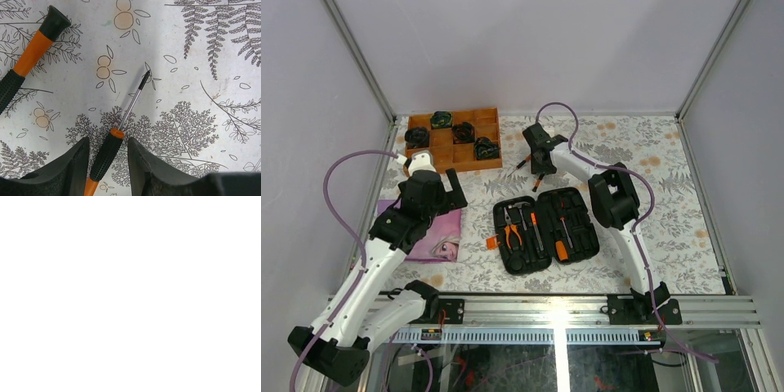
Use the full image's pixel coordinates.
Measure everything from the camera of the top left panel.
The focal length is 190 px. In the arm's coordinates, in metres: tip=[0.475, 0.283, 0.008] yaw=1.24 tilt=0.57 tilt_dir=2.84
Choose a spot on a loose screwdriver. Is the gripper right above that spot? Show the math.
Loose screwdriver: pixel (103, 161)
Spot straight below the gripper: (107, 141)
Gap right in the image ≈ -0.003 m
Gap up in the image ≈ -0.015 m
Image right, in the arm's axes = (cos(yaw), sin(yaw)) = (cos(1.24), sin(1.24)) = (0.325, 0.946)
Image up, in the arm's axes = (-sin(yaw), cos(yaw)) = (-0.946, 0.325)
Move = gap right × image right + gap up × image up = -0.003 × (0.325, 0.946) + (-0.015) × (-0.946, 0.325) = (0.013, -0.008) m
Goal = tip + move = (0.475, 0.283) + (0.013, -0.008) = (0.488, 0.275) m
Distance to move = √(0.013² + (-0.008)²) = 0.015 m
Lined up (within 0.02 m)? 0.015 < 0.02, so yes
